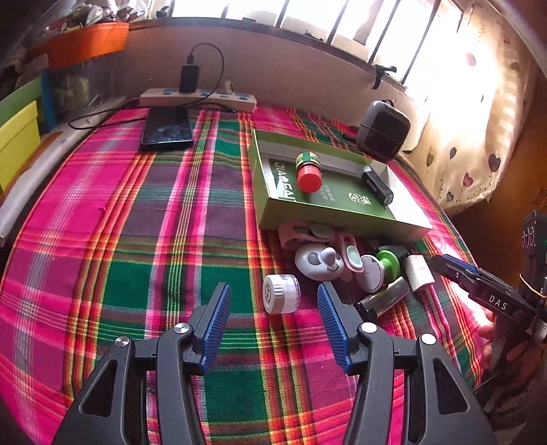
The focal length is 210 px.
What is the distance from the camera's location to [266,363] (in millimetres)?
119

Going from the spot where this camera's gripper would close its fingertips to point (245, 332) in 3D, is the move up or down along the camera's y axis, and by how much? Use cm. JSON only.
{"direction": "down", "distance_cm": 3.2}

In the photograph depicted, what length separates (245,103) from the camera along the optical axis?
0.38 metres

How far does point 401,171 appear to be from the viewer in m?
0.46

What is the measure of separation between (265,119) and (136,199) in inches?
12.38

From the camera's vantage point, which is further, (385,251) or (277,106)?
(277,106)

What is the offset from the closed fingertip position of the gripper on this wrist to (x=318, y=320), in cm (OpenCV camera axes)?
(3.5, 3.2, 1.8)

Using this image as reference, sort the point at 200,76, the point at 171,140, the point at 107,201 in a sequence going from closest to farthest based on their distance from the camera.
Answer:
the point at 107,201 → the point at 171,140 → the point at 200,76

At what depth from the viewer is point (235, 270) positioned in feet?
0.52

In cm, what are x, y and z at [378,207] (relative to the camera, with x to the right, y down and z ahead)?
(15.4, -3.7, 28.0)

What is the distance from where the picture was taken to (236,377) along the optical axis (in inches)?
4.25

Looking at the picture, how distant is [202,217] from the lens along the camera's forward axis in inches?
7.16

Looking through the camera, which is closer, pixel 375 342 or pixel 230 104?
pixel 375 342

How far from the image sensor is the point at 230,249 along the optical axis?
168mm

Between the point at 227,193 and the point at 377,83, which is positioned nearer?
the point at 227,193

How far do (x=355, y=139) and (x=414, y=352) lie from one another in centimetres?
50.9

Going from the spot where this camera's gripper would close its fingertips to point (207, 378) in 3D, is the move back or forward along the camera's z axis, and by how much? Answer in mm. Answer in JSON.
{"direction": "back", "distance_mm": 29}

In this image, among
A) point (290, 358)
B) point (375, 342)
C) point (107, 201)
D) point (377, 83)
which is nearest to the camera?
point (375, 342)

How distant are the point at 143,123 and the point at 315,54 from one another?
0.44m

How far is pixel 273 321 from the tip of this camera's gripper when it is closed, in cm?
3.0

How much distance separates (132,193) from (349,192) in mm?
270

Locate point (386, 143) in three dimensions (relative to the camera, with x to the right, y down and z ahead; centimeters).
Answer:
(26.2, -20.6, 40.8)

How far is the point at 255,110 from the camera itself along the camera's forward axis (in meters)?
0.41

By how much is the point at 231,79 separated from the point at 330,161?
35.7cm

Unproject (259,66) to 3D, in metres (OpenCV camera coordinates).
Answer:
(-0.034, -0.417, 0.407)

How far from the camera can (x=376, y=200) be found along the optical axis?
0.964ft

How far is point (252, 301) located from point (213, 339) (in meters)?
0.07
